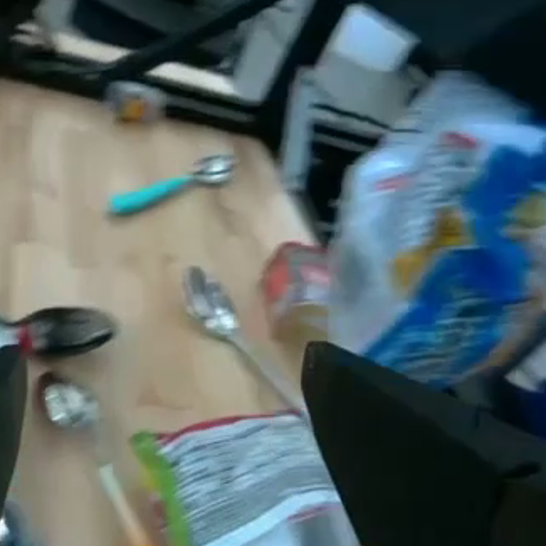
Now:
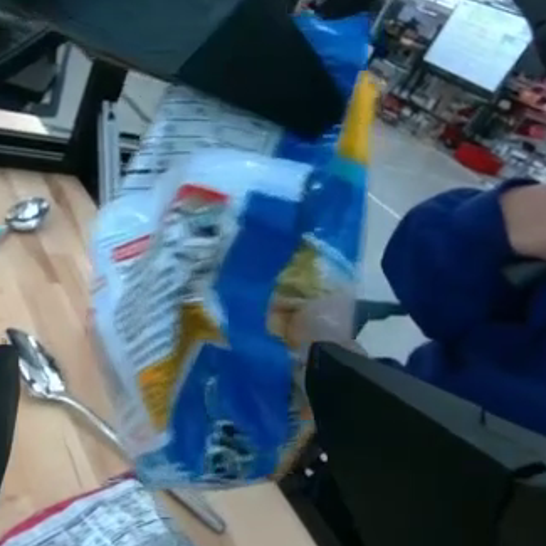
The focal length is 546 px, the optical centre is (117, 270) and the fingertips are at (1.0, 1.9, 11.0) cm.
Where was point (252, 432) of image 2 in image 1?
[489, 316]
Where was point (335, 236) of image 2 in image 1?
out of view
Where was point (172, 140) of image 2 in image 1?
[441, 107]
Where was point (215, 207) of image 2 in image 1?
[471, 151]
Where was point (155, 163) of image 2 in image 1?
[421, 126]
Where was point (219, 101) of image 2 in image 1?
[484, 80]
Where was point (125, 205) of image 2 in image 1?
[390, 151]
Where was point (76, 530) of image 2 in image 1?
[242, 441]
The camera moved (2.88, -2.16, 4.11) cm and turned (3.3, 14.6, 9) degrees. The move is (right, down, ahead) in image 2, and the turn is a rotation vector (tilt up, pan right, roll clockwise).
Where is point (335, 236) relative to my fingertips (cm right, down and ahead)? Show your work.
In image 1: out of view, so can't triangulate
Depth by eye: about 11.9 cm
Right of the camera = (x - centre x) * depth / focal length = (335 - 117) * 11.9 / 546 = 4.8 cm
Down from the camera = (y - centre y) * depth / focal length = (236 - 270) * 11.9 / 546 = -0.7 cm
Offset = (right, down, depth) - fingertips = (4.8, -0.7, 11.9) - (1.0, 1.9, 11.0) = (3.8, -2.6, 0.9) cm
If I closed now, would that point be between the fingertips? no
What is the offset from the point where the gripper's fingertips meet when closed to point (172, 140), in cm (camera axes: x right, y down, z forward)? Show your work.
In image 1: (441, 107)
Lens distortion: small
Without the rotation = (441, 107) rotated by (-3.3, -14.6, -9) degrees = (249, 122)
Parallax in x = 249 - 172 = 77 px
Pixels from centre = 249 - 117 = 132 px
Depth = (focal length * move right - pixels from centre * move ahead) / parallax = (546 * 2.88 - 132 * 4.11) / 77 = (1572.48 - 542.52) / 77 = 1029.96 / 77 = 13.4 cm
Right of the camera = (x - centre x) * depth / focal length = (172 - 117) * 13.4 / 546 = 1.3 cm
Down from the camera = (y - centre y) * depth / focal length = (140 - 270) * 13.4 / 546 = -3.2 cm
Offset = (right, down, depth) - fingertips = (1.3, -3.2, 13.4) - (1.0, 1.9, 11.0) = (0.3, -5.1, 2.4) cm
If I closed now, would that point be between the fingertips? no
